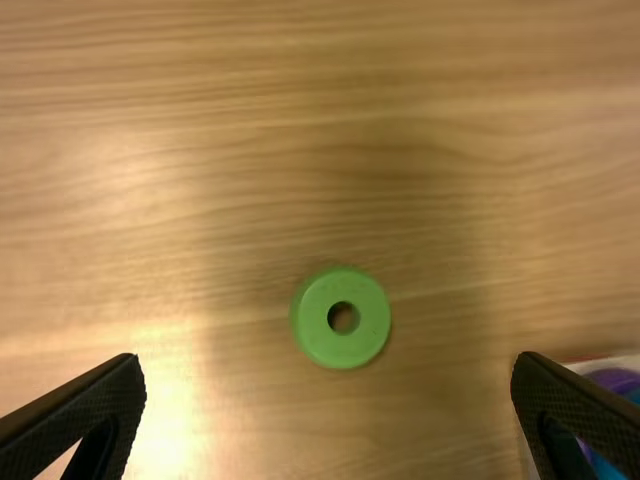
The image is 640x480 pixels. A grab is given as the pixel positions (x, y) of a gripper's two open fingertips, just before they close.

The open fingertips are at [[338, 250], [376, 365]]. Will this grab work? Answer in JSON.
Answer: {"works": true}

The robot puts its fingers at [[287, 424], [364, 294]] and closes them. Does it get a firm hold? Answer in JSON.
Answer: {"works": false, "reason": "finger_hits_object"}

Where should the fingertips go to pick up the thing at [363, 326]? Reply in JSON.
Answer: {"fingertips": [[313, 381], [358, 252]]}

